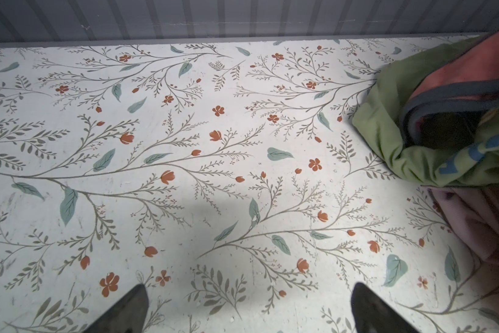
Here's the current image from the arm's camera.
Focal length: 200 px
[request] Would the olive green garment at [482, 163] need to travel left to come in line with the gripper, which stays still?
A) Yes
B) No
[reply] A
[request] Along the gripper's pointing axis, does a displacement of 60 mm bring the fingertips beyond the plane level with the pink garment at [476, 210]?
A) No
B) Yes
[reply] A
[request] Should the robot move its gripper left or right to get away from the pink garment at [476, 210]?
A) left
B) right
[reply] A
